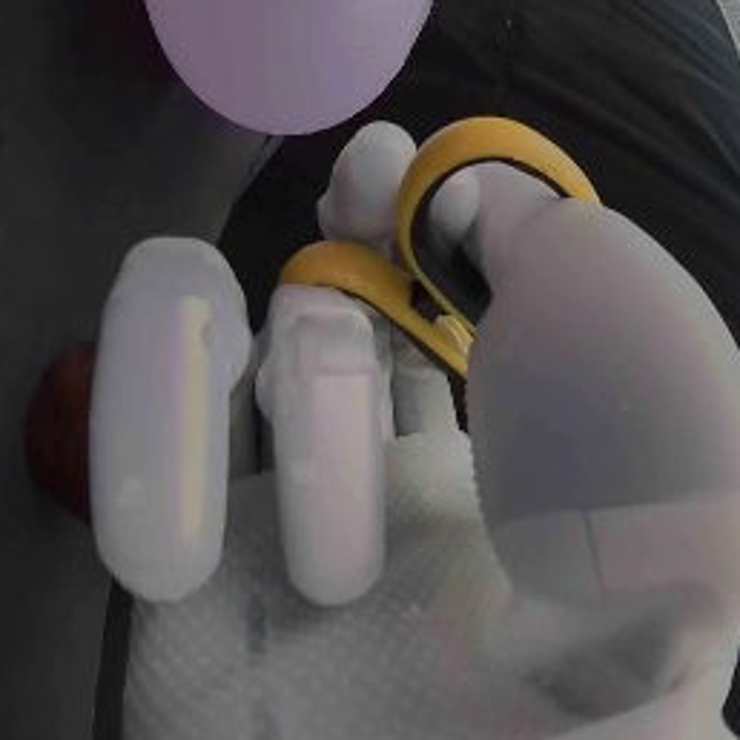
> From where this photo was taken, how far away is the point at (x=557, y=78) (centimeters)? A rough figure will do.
~84 cm.
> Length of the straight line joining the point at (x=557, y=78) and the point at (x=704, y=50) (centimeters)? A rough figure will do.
~101 cm.
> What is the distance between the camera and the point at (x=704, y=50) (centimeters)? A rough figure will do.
~98 cm.
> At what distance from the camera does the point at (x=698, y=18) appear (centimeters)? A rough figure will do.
~103 cm.
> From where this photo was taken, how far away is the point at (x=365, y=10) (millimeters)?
~127 mm.
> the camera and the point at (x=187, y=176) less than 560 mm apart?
Yes.
